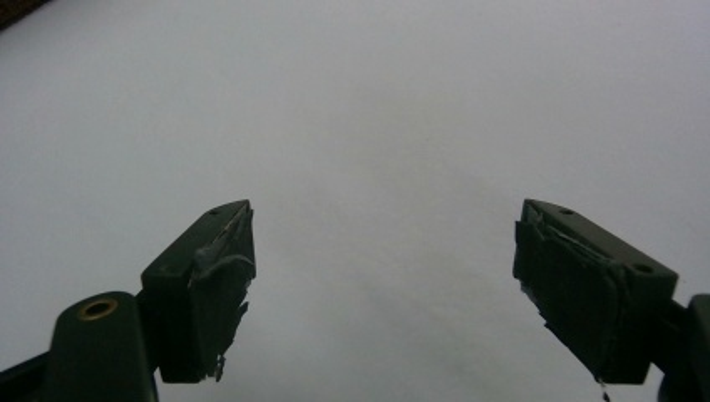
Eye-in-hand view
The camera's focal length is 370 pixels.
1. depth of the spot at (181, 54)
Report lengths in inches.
Its depth is about 9.6 inches.
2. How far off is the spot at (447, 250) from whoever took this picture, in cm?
17.1 centimetres, roughly.
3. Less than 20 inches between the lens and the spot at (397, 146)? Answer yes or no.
yes
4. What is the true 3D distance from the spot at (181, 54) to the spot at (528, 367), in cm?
About 27.0 centimetres, straight-line.
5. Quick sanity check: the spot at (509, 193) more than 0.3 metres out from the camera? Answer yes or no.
no
